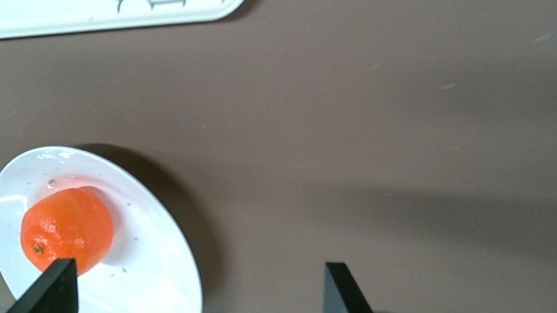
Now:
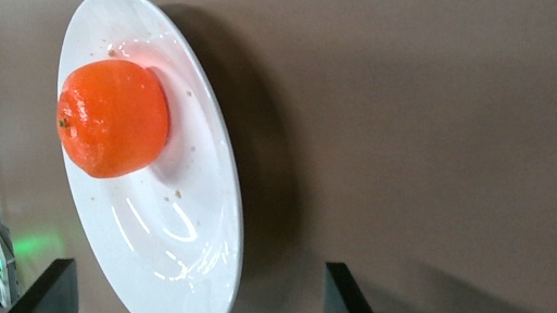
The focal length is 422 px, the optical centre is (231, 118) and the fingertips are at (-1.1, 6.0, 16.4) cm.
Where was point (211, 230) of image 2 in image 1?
[162, 289]
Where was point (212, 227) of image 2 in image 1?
[163, 286]
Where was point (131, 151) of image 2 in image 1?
[95, 254]
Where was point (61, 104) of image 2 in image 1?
[30, 235]
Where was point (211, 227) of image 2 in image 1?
[162, 286]
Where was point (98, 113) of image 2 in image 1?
[70, 236]
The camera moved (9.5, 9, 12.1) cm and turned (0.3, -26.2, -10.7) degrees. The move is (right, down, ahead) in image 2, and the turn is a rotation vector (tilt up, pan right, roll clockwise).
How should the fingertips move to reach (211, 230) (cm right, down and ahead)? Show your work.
Same point in image 1: (162, 289)
Lens distortion: small
With the camera's turn undone = (162, 289) rotated by (-0.3, 26.2, 10.7) degrees = (326, 296)
Disparity in x = 326 - 211 = 115 px
Pixels from centre = 326 - 231 = 95 px
Depth = (focal length · move right - pixels from centre · move ahead) / disparity = (422 · 9.5 - 95 · 12.1) / 115 = (4009 - 1149.5) / 115 = 2859.5 / 115 = 24.9 cm
Right of the camera = (x - centre x) · depth / focal length = (211 - 231) · 24.9 / 422 = -1.2 cm
Down from the camera = (y - centre y) · depth / focal length = (230 - 118) · 24.9 / 422 = 6.6 cm
Offset = (right, down, depth) - fingertips = (-1.2, 6.6, 24.9) - (-1.1, 6.0, 16.4) = (-0.1, 0.6, 8.5) cm
Between the fingers? no
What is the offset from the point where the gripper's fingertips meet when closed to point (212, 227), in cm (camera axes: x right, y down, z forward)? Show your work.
Same point in image 1: (163, 286)
Lens distortion: small
With the camera's turn undone = (163, 286) rotated by (-0.3, 26.2, 10.7) degrees = (327, 294)
Disparity in x = 327 - 212 = 115 px
Pixels from centre = 327 - 231 = 96 px
Depth = (focal length · move right - pixels from centre · move ahead) / disparity = (422 · 9.5 - 96 · 12.1) / 115 = (4009 - 1161.6) / 115 = 2847.4 / 115 = 24.8 cm
Right of the camera = (x - centre x) · depth / focal length = (212 - 231) · 24.8 / 422 = -1.1 cm
Down from the camera = (y - centre y) · depth / focal length = (227 - 118) · 24.8 / 422 = 6.4 cm
Offset = (right, down, depth) - fingertips = (-1.1, 6.4, 24.8) - (-1.1, 6.0, 16.4) = (0.0, 0.4, 8.4) cm
Between the fingers? no
